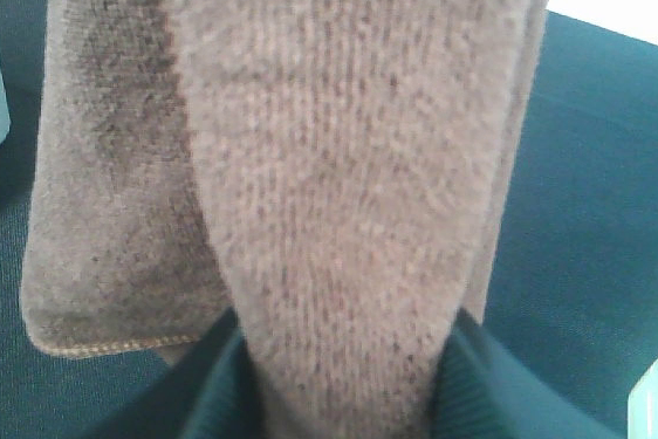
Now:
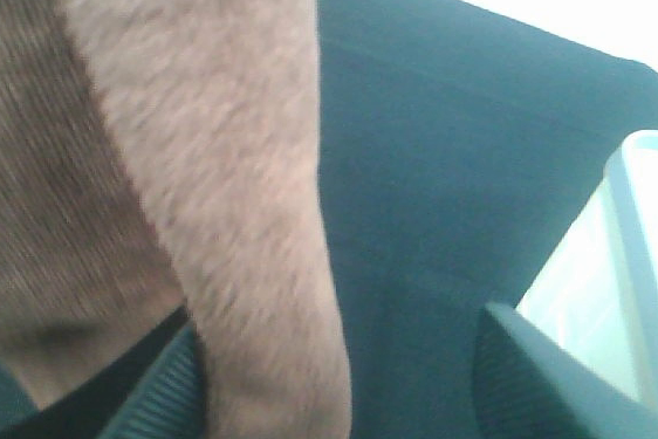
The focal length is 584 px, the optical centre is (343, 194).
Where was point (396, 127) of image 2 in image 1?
[522, 154]
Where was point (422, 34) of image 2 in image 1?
[550, 60]
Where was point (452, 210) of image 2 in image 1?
[584, 244]
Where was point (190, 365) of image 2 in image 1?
on the gripper
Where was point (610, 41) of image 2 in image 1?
out of view
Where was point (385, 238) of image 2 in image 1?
[511, 269]
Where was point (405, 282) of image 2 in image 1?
[533, 318]
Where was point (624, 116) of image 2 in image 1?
out of view
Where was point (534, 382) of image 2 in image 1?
on the gripper
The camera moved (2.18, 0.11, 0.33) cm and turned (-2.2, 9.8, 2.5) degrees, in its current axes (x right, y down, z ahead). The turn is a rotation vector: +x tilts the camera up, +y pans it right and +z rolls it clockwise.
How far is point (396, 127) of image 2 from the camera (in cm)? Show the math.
Same point in image 1: (522, 154)
Lens distortion: small
Without the rotation = (522, 154) rotated by (2.2, -9.8, -2.5) degrees = (415, 128)
Parallax in x = 415 - 396 = 19 px
Pixels from centre = 415 - 343 = 72 px
Depth = (focal length · move right - pixels from centre · move ahead) / parallax = (584 · 2.18 - 72 · 0.33) / 19 = (1273.12 - 23.76) / 19 = 1249.36 / 19 = 65.8 cm
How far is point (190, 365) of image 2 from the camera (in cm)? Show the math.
Same point in image 1: it moves with the camera, so can't triangulate
Depth by eye ≈ 10.2 cm
